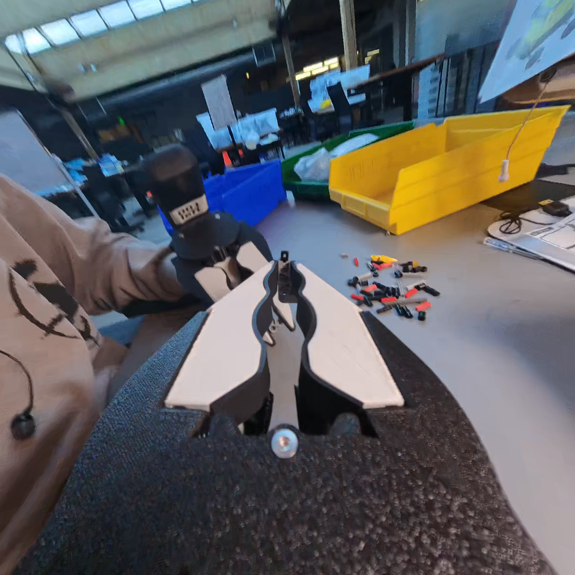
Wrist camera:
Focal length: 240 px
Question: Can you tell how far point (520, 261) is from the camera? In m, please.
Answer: I'd say 0.272 m.

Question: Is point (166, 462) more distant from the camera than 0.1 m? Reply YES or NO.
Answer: NO.

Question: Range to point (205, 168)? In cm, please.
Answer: It's 356.0 cm away.

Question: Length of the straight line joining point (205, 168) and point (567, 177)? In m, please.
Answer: Approximately 3.913 m.

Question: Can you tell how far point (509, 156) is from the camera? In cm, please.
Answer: Roughly 36.0 cm.

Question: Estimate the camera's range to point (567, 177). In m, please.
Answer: About 0.393 m.

